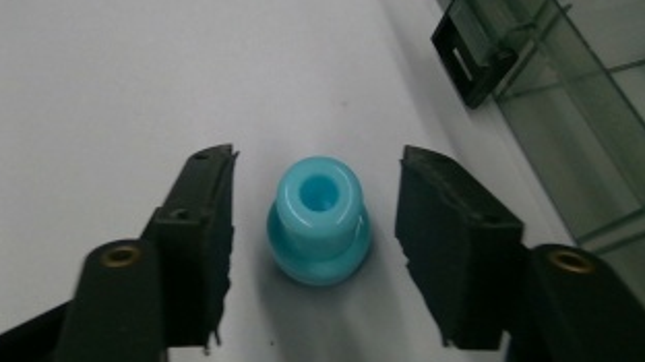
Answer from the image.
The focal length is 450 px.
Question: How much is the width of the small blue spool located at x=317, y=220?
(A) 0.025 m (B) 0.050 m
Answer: (A) 0.025 m

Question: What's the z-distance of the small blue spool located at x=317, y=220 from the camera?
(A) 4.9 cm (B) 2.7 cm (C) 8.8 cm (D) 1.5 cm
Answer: (C) 8.8 cm

